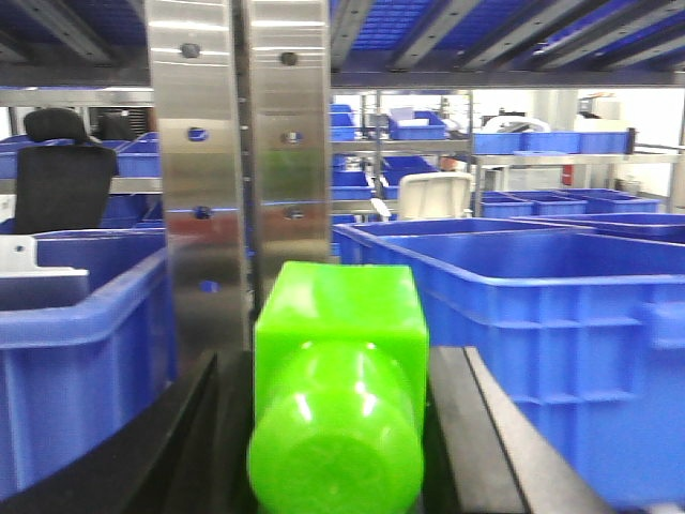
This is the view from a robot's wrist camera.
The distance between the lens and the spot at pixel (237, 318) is 34cm.
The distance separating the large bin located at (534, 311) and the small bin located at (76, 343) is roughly 27cm.
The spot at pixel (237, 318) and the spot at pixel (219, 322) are 1cm apart.
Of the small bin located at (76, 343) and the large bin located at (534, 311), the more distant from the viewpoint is the large bin.
